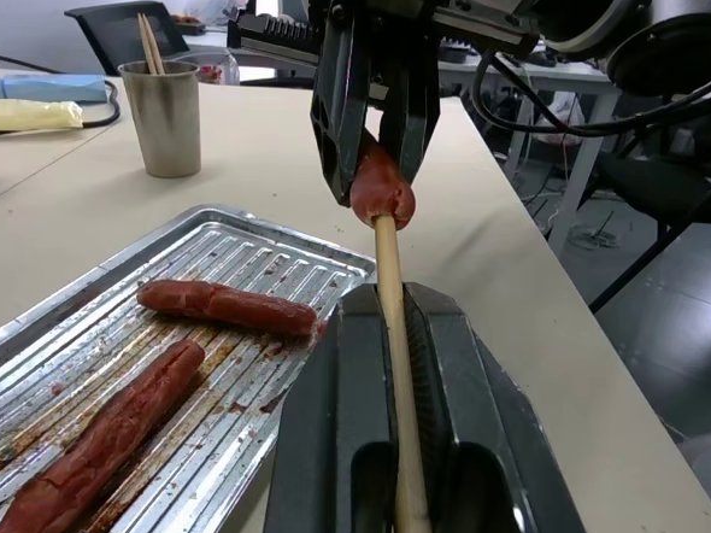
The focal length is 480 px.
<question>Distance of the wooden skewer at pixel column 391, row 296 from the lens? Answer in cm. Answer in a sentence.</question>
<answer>From the look of it, the wooden skewer at pixel column 391, row 296 is 9.3 cm from the camera.</answer>
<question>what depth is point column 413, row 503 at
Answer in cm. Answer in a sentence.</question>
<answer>The depth of point column 413, row 503 is 6.4 cm.</answer>
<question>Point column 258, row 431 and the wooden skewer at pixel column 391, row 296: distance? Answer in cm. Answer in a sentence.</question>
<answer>Taking depth into account, point column 258, row 431 and the wooden skewer at pixel column 391, row 296 are 12.9 cm apart.</answer>
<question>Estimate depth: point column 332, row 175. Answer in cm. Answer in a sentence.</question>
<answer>The camera sees point column 332, row 175 at a depth of 15.3 cm.</answer>
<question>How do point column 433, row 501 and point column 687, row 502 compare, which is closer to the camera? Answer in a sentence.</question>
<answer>When point column 433, row 501 and point column 687, row 502 are compared by distance to the camera, the closer is point column 433, row 501.</answer>
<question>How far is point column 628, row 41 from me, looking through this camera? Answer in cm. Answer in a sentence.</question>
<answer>Point column 628, row 41 is at a depth of 26.4 cm.</answer>
